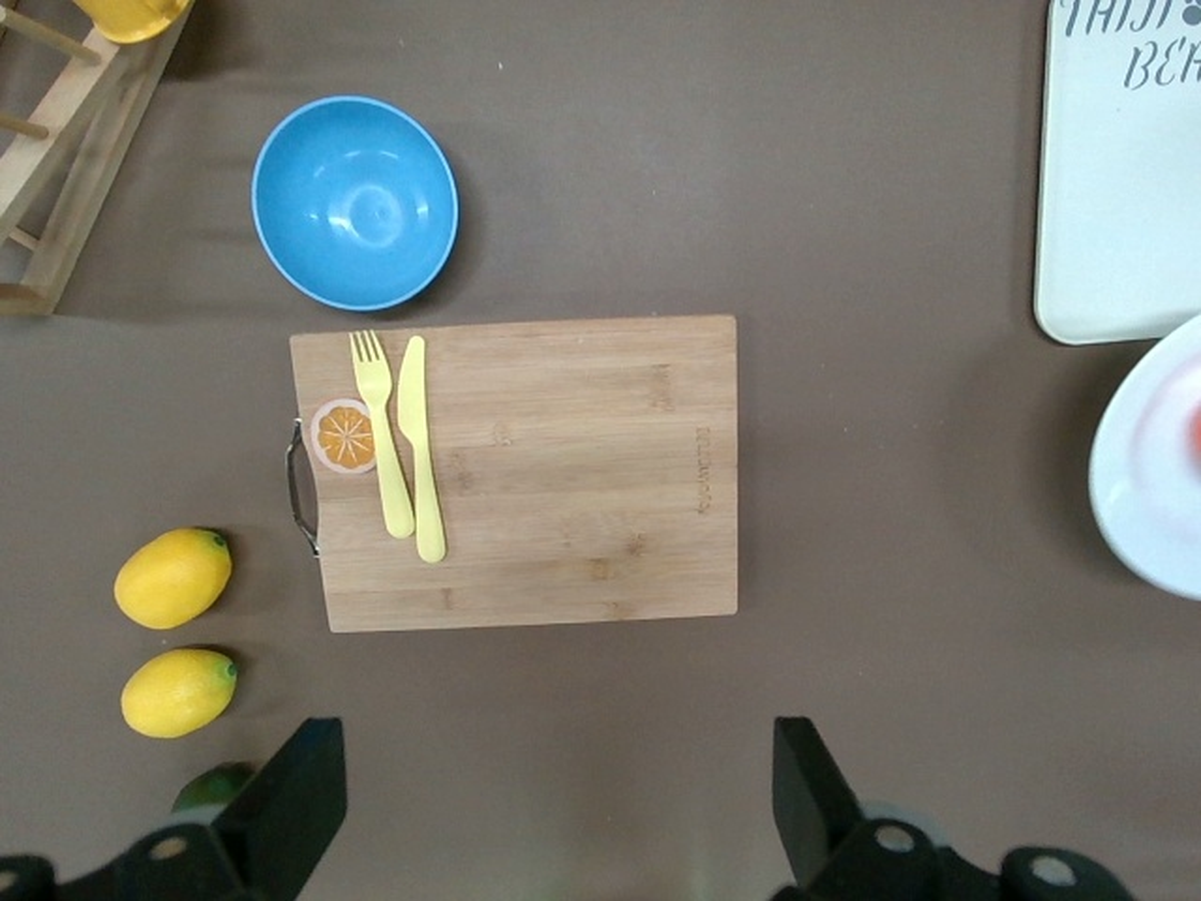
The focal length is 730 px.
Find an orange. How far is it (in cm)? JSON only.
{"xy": [344, 445], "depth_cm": 54.4}
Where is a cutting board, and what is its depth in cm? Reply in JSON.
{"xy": [586, 436], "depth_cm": 55.0}
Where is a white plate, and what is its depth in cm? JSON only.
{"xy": [1145, 468], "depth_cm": 56.9}
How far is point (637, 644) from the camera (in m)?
0.601
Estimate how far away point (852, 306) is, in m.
0.548
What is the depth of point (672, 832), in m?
0.640
